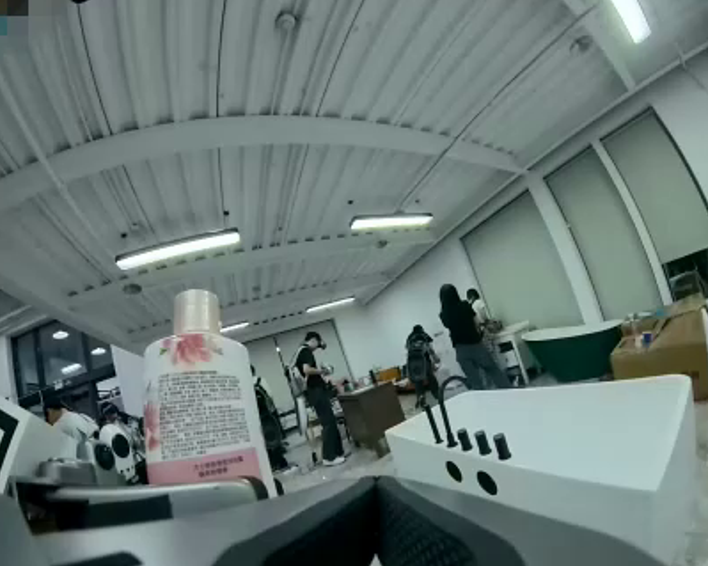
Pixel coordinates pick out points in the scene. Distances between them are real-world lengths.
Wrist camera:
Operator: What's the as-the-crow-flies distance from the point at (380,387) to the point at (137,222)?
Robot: Approx. 3.03 m.
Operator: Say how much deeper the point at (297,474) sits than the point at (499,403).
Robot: Approx. 1.35 m.
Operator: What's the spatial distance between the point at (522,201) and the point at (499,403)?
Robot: Approx. 3.35 m.
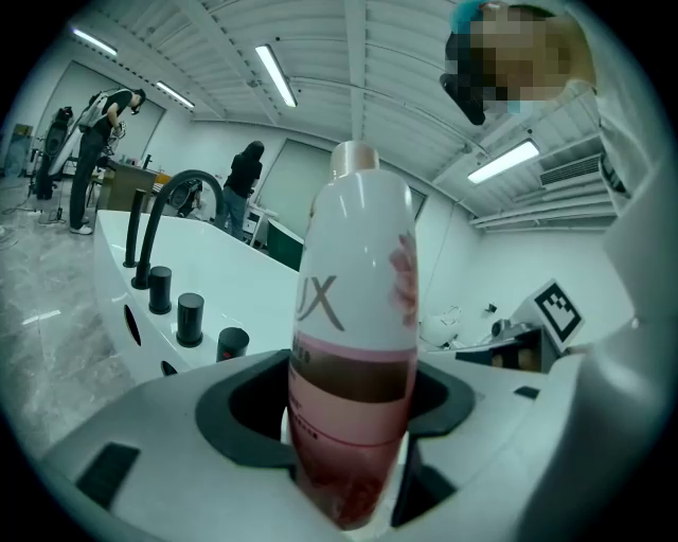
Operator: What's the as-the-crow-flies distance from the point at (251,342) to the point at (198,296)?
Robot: Approx. 0.75 m.
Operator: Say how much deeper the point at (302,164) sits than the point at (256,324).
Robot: Approx. 2.35 m.
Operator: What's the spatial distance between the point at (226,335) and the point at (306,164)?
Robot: Approx. 3.98 m.
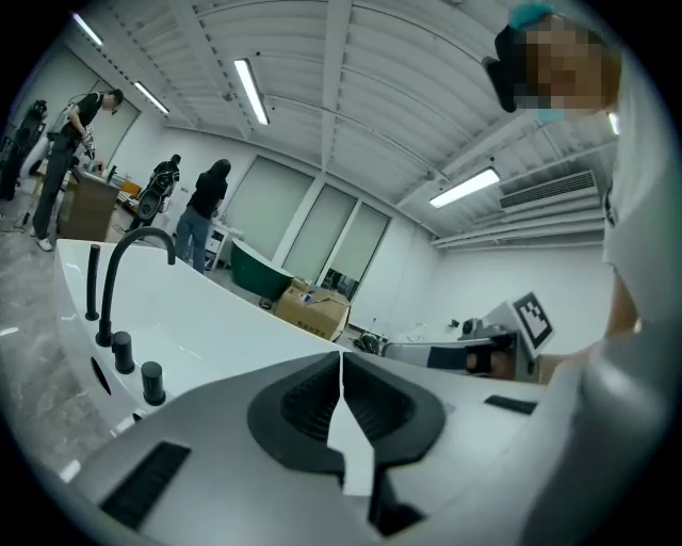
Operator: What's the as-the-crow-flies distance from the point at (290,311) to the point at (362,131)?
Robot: Approx. 2.71 m.
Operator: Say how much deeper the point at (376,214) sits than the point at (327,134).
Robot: Approx. 1.38 m.
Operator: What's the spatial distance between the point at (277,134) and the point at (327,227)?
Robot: Approx. 2.30 m.
